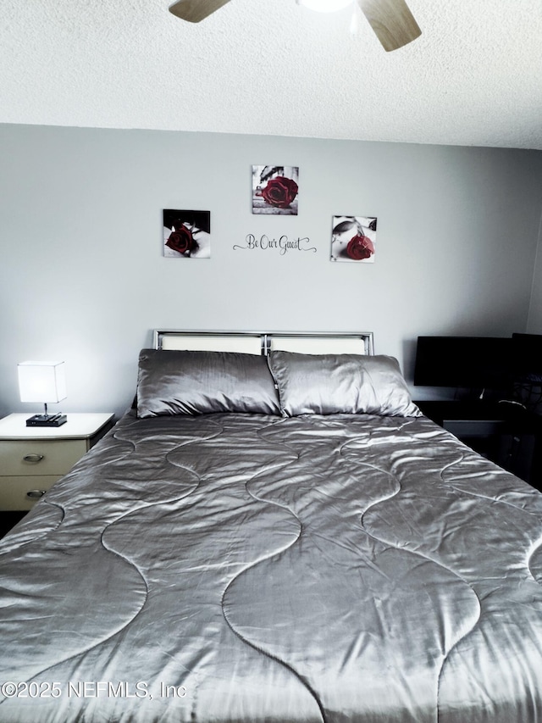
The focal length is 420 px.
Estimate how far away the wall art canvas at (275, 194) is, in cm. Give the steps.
Edges: (275, 165), (275, 215)
True size ~ 31.9 cm
Size in the image = 215 - 165 = 50 px
Distance = focal length * true size / size in the image = 420 * 31.9 / 50 = 268.0 cm
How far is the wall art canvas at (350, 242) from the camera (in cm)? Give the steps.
Edges: (331, 239), (376, 239)
True size ~ 29.7 cm
Size in the image = 376 - 331 = 45 px
Distance = focal length * true size / size in the image = 420 * 29.7 / 45 = 277.2 cm
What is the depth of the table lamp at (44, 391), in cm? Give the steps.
Edges: (42, 361), (42, 427)
True size ~ 38.2 cm
Size in the image = 427 - 361 = 66 px
Distance = focal length * true size / size in the image = 420 * 38.2 / 66 = 243.1 cm
